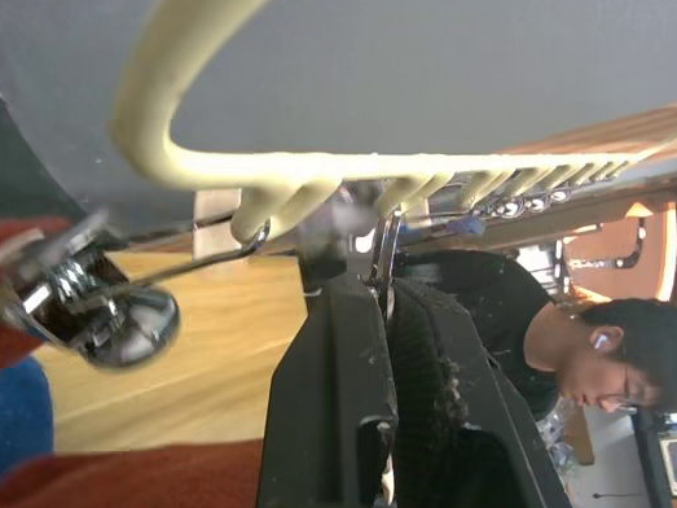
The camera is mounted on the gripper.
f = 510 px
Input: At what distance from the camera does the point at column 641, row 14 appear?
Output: 0.482 meters
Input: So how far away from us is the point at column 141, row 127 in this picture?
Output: 0.071 meters
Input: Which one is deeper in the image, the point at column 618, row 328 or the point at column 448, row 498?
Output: the point at column 618, row 328
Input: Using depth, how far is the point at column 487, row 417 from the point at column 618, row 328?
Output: 0.928 meters
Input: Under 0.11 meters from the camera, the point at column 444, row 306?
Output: yep
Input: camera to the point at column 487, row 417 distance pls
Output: 0.062 meters
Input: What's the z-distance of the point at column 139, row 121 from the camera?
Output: 0.071 meters
